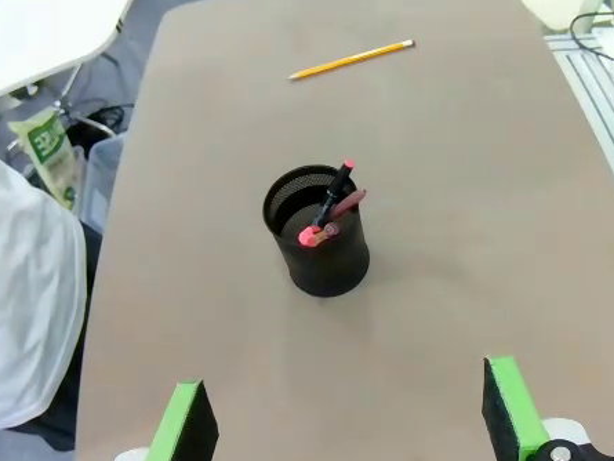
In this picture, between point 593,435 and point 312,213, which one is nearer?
point 593,435

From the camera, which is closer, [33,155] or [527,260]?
[527,260]

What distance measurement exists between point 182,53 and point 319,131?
310mm

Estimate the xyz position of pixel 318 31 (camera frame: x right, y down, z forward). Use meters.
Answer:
(0.014, -0.300, 0.714)

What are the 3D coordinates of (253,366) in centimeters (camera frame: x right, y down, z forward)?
(-5.2, 12.7, 45.8)

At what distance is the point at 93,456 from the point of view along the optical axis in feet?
1.424

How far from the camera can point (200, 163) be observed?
2.002 feet

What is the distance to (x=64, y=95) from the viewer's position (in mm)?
2035

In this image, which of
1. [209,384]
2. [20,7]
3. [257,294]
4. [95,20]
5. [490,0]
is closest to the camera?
[209,384]

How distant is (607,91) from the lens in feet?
2.373

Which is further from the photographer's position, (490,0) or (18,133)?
(18,133)

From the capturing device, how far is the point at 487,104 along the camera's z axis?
575 millimetres

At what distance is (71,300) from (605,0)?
1109 millimetres

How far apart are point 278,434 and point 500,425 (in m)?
0.339

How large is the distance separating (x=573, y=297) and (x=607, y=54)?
0.593 meters

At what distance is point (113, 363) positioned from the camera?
19.12 inches

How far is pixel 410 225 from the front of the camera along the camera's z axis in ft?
1.654

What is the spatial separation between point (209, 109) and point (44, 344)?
0.389 metres

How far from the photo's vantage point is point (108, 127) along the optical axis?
6.715 feet

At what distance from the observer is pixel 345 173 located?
1.320 feet

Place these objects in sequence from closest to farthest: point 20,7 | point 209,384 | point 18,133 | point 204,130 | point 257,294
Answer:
point 209,384, point 257,294, point 204,130, point 20,7, point 18,133

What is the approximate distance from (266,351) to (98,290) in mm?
220

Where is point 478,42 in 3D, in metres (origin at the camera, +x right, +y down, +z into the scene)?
(0.236, -0.267, 0.641)
